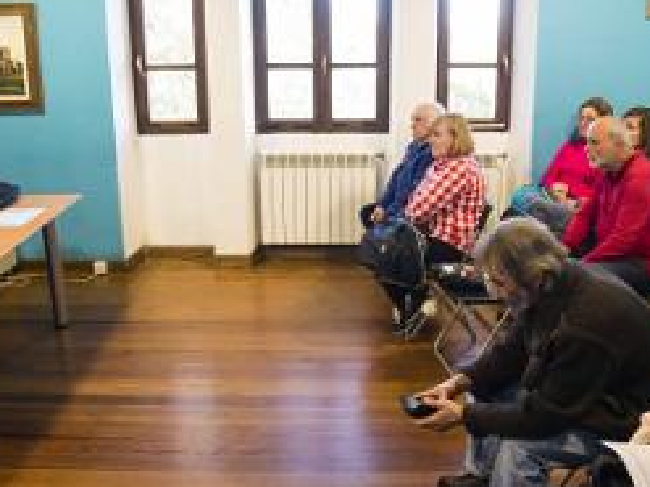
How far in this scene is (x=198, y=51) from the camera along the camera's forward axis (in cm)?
515

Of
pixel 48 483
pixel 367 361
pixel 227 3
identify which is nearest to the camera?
pixel 48 483

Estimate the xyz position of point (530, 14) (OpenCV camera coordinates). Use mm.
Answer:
(1487, -1652, 4665)

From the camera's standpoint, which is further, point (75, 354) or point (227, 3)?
point (227, 3)

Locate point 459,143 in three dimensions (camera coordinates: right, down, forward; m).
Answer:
(0.79, -0.59, 3.85)

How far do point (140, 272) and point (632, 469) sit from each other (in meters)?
4.17

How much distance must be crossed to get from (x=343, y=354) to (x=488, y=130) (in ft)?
7.82

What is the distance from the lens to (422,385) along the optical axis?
343cm

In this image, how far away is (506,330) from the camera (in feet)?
7.46

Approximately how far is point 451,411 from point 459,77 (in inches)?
139

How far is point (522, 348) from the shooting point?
225 cm

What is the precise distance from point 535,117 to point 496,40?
749 millimetres

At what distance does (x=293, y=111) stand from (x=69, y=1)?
176 cm

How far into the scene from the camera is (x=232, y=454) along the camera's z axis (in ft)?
9.64

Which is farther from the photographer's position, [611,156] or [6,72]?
[6,72]

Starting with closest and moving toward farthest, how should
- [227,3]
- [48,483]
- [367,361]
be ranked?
1. [48,483]
2. [367,361]
3. [227,3]

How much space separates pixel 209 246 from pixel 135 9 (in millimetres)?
1896

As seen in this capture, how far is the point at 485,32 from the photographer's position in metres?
5.07

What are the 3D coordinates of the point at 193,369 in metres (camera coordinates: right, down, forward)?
(-0.67, 0.65, 3.66)

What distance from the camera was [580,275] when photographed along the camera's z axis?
6.48ft

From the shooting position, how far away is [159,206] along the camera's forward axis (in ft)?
18.0

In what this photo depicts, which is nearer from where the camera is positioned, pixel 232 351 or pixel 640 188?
pixel 640 188

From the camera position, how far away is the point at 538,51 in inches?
183
